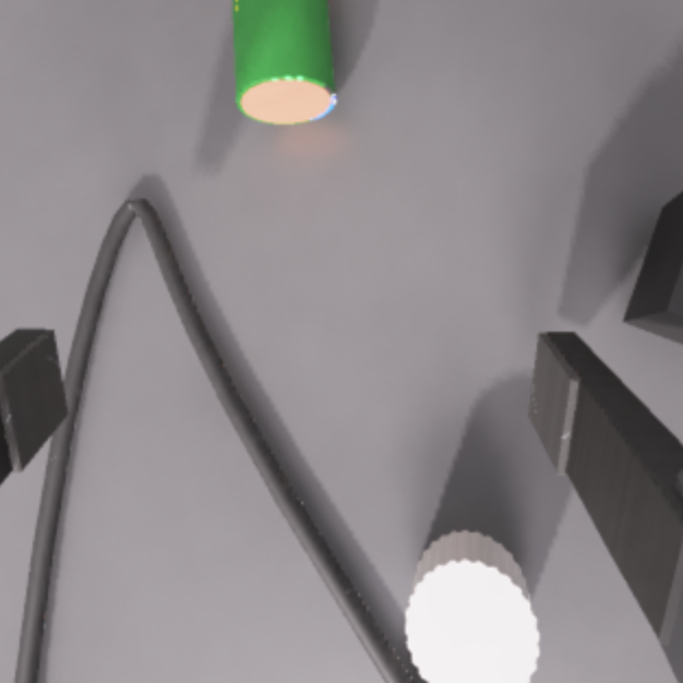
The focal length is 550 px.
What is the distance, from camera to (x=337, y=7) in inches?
5.78

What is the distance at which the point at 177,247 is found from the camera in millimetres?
155

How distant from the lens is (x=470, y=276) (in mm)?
137

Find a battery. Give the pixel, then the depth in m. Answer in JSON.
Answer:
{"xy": [280, 18], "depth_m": 0.123}

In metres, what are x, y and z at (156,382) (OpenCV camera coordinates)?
(-0.050, 0.010, 0.155)

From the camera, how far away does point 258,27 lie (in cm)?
12.4

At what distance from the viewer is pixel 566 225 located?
0.433 ft

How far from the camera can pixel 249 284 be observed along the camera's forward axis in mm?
150

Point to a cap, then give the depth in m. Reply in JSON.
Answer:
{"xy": [472, 620], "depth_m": 0.116}

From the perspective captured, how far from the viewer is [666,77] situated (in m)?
0.127

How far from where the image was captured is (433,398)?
0.138 m
